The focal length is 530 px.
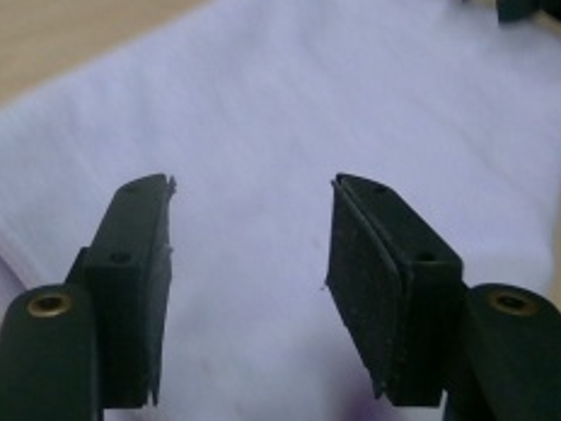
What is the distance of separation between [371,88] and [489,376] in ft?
0.795

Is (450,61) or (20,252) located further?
(450,61)

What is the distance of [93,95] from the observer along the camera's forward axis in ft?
0.652

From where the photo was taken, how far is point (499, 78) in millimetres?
345

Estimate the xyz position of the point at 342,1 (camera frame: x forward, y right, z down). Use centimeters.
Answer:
(32.8, 3.8, -13.0)

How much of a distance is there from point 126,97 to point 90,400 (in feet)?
0.574

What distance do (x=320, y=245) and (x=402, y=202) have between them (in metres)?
0.115

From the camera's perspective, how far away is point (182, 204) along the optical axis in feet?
0.635

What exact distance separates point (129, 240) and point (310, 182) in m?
0.156

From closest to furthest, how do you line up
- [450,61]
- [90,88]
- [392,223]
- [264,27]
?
[392,223] → [90,88] → [264,27] → [450,61]

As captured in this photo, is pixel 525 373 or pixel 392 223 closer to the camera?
pixel 525 373

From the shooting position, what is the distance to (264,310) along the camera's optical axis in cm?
18.0

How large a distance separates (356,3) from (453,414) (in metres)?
0.304

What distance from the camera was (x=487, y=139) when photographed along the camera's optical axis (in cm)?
29.9

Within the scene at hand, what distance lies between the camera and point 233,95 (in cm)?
24.2

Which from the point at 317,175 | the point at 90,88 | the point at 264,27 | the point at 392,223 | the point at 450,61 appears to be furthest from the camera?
the point at 450,61

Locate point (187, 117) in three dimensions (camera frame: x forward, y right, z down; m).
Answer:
(0.220, -0.040, -0.040)

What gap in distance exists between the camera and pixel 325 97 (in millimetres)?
270

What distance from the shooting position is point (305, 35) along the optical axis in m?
0.294

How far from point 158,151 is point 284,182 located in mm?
54

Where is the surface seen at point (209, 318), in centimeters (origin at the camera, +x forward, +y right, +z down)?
(17.1, -2.4, 3.5)

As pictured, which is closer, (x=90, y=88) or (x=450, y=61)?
(x=90, y=88)

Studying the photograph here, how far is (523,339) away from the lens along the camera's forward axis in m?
0.067
